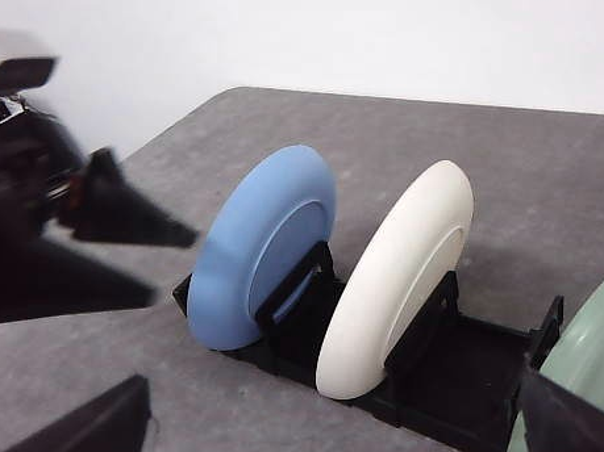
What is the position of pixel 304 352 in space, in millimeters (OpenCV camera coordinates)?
(2, 117, 544)

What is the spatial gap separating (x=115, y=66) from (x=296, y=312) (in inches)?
39.48

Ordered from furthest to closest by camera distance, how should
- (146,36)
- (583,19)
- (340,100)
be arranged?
1. (146,36)
2. (340,100)
3. (583,19)

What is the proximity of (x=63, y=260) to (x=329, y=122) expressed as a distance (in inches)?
25.10

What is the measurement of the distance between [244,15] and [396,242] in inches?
29.76

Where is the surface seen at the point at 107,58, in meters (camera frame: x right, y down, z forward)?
(-0.430, -0.371, 1.368)

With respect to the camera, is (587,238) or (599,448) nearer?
(599,448)

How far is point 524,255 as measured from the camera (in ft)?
1.876

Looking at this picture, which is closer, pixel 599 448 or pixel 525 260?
pixel 599 448

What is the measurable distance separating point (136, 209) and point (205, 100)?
0.869 metres

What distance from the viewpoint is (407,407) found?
0.452 meters

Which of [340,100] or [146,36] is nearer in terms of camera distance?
[340,100]

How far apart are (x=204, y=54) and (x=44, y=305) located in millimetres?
893

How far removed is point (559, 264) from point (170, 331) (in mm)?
402

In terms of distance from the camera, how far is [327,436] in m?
0.478

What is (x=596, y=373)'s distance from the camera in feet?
1.376

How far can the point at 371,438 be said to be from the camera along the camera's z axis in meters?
0.464

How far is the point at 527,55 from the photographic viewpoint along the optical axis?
73.9 cm

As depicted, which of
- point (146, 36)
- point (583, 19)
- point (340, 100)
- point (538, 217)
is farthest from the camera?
point (146, 36)

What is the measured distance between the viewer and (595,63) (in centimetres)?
69.0

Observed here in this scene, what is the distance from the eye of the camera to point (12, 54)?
1.097 ft

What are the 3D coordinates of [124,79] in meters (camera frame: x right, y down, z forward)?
(-0.398, -0.329, 1.383)

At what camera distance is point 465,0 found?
2.454 feet
